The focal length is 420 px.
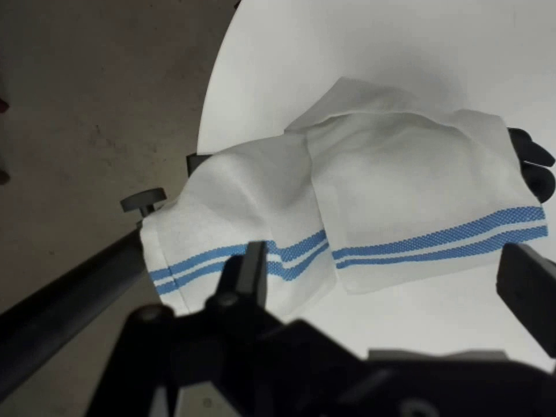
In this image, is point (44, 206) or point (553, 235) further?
point (44, 206)

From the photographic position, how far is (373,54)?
0.481 metres

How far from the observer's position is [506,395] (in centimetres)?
8.4

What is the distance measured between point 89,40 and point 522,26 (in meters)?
1.301

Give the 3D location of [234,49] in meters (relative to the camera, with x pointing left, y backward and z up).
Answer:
(0.050, -0.506, 0.188)

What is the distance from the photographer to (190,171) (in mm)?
491

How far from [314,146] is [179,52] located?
3.873 feet

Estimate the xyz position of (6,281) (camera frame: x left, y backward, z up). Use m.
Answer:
(1.008, -1.649, -0.272)

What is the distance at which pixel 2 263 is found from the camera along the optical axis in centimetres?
163.5

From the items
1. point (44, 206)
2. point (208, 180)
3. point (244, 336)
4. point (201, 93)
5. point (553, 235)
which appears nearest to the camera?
point (244, 336)

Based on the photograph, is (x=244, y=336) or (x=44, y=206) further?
(x=44, y=206)

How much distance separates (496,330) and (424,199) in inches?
15.31

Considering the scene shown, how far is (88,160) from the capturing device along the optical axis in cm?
147.5

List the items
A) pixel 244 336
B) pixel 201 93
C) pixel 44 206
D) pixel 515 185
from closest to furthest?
pixel 244 336, pixel 515 185, pixel 201 93, pixel 44 206

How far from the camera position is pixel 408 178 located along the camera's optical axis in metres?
0.238

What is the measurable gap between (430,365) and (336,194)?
0.159 metres

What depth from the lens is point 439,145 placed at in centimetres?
23.4

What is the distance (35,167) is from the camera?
4.968 ft

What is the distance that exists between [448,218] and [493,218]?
0.024 meters

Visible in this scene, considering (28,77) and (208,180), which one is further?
(28,77)

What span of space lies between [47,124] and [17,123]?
0.350ft

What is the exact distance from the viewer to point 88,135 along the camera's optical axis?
1452 millimetres

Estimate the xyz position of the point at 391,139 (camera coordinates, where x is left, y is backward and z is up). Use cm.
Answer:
(-6.7, -24.7, 4.1)
